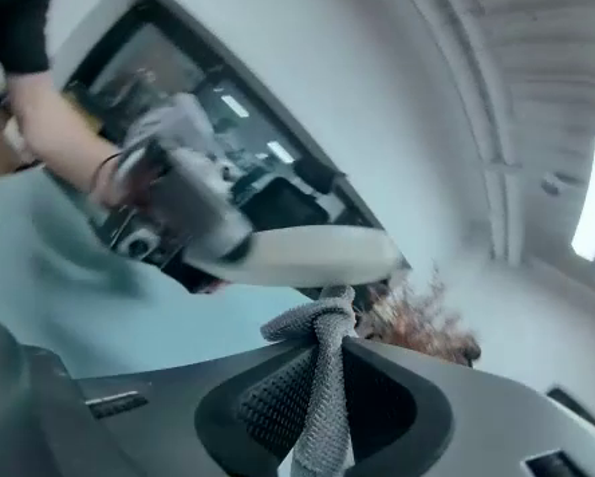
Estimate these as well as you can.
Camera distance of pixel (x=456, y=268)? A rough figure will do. It's 8 feet away.
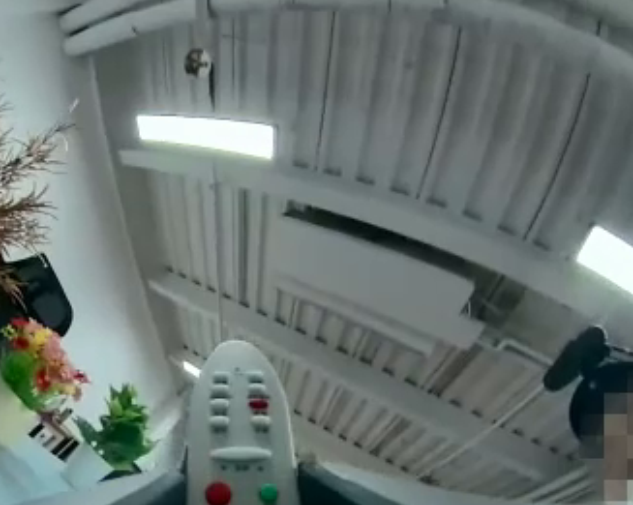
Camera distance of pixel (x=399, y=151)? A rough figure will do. It's 7 feet away.
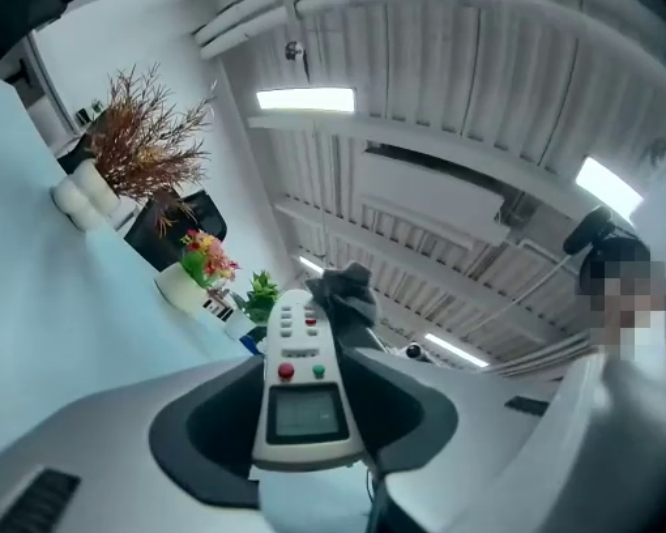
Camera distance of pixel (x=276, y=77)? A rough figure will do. It's 7 feet away.
